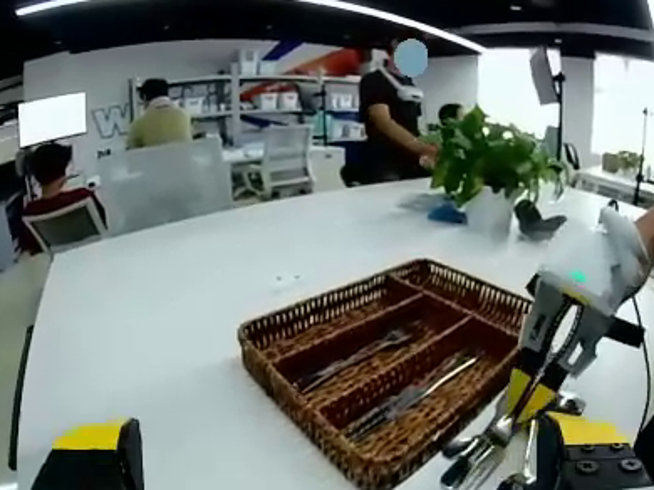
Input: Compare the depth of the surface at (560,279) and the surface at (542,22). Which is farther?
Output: The surface at (542,22).
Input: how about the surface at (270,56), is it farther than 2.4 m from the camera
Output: Yes.
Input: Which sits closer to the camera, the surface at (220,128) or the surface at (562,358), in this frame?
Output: The surface at (562,358).
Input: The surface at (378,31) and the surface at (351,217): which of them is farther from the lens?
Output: The surface at (378,31).
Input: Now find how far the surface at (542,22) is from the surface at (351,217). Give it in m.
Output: 5.26 m.
